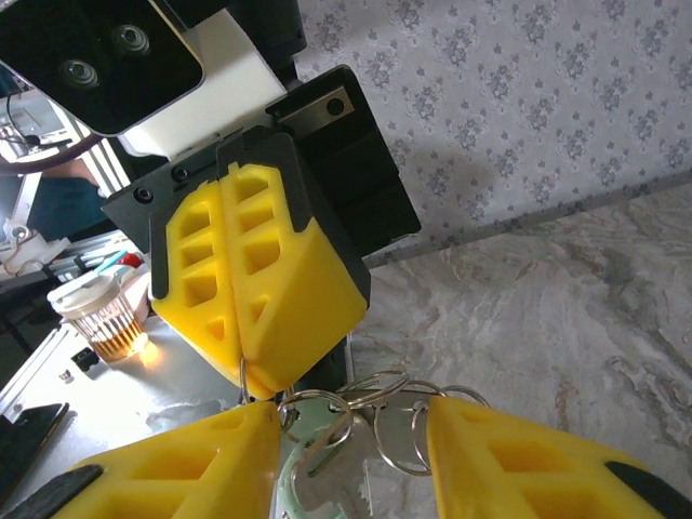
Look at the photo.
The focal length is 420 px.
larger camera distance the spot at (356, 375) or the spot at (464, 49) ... the spot at (464, 49)
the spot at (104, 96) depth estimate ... 121 millimeters
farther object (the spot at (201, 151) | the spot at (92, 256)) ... the spot at (92, 256)
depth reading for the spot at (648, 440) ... 358 millimeters
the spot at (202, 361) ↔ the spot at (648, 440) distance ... 535 millimeters
